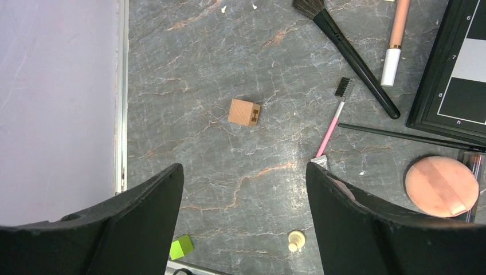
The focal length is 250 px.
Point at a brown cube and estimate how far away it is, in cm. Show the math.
Pixel: (243, 109)
Opposite edges: (230, 109), (258, 116)
Size in pixels = sqrt((258 - 230)**2 + (116 - 109)**2) = 29 px
Actual size ~ 3.7 cm
Distance from the camera = focal length * actual size / size in pixels = 250 * 3.7 / 29 = 31.9 cm
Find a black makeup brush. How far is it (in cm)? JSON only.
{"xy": [319, 15], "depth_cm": 29.4}
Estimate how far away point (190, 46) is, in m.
0.376
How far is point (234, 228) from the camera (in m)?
0.352
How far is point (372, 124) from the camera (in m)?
0.284
